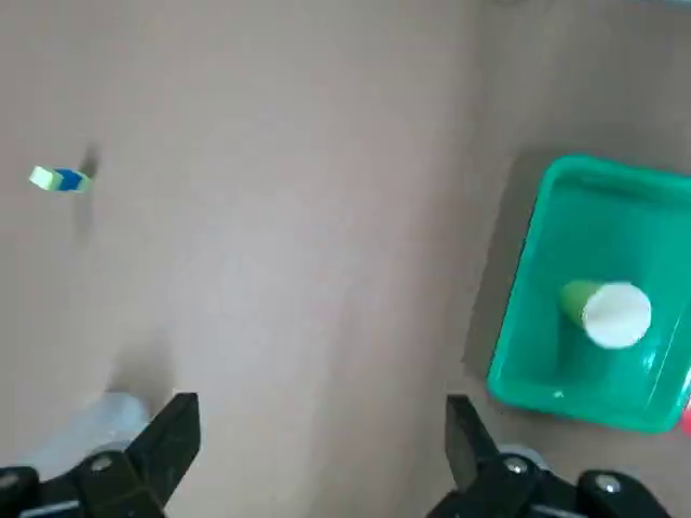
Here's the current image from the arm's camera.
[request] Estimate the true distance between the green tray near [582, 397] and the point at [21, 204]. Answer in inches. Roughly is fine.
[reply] 33 in
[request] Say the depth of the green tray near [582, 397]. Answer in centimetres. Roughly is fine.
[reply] 58 cm
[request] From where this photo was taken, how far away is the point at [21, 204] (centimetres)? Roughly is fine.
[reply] 58 cm
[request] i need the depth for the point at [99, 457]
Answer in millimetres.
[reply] 97 mm
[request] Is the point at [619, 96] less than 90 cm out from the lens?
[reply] Yes
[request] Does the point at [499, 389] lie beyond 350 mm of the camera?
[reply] Yes
